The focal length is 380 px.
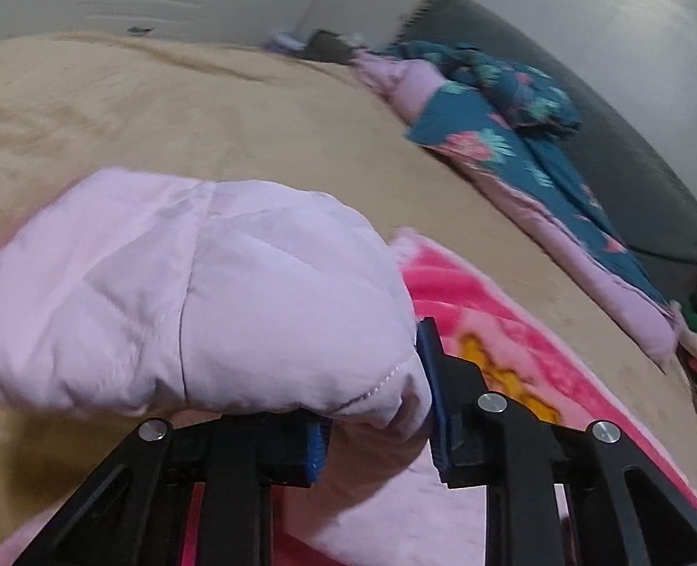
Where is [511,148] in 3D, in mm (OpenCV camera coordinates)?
(517, -422, 1068)

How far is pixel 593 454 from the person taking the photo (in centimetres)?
5.7

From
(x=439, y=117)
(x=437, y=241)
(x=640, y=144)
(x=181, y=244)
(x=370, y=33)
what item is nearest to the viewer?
(x=181, y=244)

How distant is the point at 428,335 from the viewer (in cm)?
10.5

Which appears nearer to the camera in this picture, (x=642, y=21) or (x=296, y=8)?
(x=642, y=21)

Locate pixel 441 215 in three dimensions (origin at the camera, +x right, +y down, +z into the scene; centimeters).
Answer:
(20.5, -14.8, 80.9)

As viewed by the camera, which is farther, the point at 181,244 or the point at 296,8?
the point at 296,8

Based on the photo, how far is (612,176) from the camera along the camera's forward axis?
1.486 metres

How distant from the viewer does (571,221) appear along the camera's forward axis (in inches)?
41.92

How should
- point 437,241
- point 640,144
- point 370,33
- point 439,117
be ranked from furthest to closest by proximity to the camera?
point 370,33, point 640,144, point 439,117, point 437,241

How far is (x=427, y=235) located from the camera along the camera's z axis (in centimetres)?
70.4

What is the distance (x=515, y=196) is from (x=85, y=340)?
44.79 inches

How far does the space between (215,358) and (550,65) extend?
206.4cm

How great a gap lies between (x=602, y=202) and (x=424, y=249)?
1.503 metres

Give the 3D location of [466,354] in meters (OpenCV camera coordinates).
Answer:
(0.151, 0.096, 0.469)

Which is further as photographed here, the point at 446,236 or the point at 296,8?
the point at 296,8

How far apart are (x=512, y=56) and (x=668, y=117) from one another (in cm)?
97.4

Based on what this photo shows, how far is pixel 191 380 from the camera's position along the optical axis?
0.232 feet

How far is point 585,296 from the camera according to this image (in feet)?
3.266

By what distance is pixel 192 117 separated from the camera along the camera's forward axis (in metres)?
0.542

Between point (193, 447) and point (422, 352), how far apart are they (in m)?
0.063

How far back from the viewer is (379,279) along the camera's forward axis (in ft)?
0.323

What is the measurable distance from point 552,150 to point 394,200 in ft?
2.830
